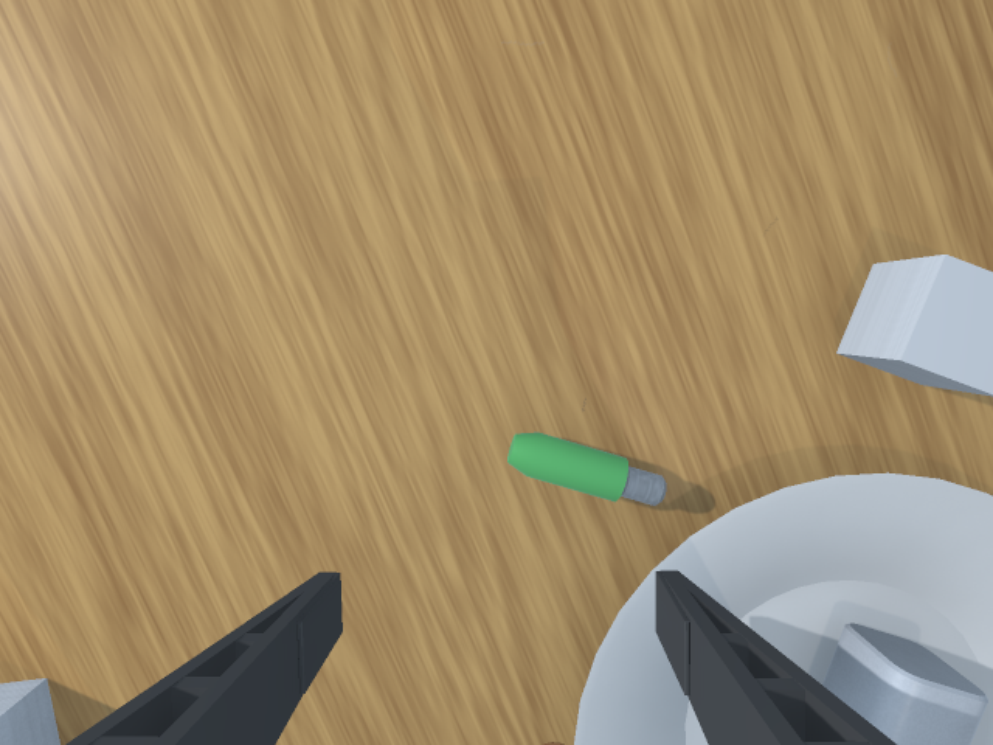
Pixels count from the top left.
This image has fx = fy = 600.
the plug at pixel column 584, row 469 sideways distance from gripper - 2.4 centimetres to the right
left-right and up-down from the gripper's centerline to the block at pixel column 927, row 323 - 11.4 centimetres to the right and 5.8 centimetres up
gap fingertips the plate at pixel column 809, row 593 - 12.8 centimetres
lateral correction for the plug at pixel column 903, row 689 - 11.1 centimetres to the right
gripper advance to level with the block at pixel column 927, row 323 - 4.7 centimetres
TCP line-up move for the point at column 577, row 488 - 2.2 centimetres to the right and 0.8 centimetres up
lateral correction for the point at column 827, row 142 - right
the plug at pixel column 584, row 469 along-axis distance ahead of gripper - 6.0 centimetres
